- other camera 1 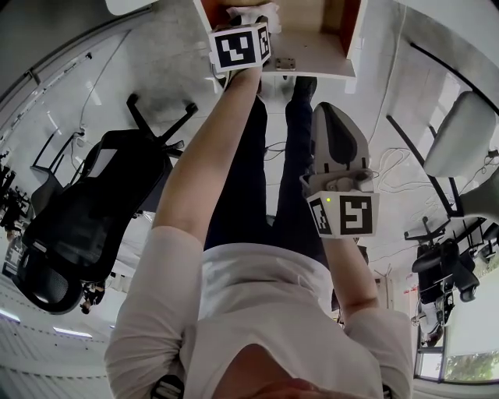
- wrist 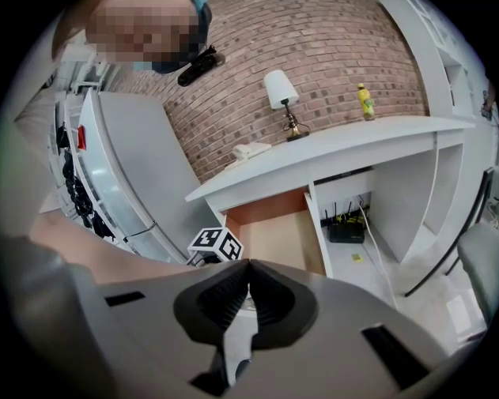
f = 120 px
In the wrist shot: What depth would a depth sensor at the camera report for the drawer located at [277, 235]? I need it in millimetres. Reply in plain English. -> From where the picture was taken, the drawer located at [277, 235] is about 405 millimetres away.
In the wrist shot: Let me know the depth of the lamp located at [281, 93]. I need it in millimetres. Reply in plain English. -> Relative to the camera, the lamp located at [281, 93] sits at a depth of 460 millimetres.
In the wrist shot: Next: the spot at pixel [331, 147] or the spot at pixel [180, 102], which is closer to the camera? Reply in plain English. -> Weighing the spot at pixel [331, 147] against the spot at pixel [180, 102] for camera distance, the nearer is the spot at pixel [331, 147].
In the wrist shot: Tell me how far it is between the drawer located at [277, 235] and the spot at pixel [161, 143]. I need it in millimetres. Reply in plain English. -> The drawer located at [277, 235] and the spot at pixel [161, 143] sit about 872 millimetres from each other.
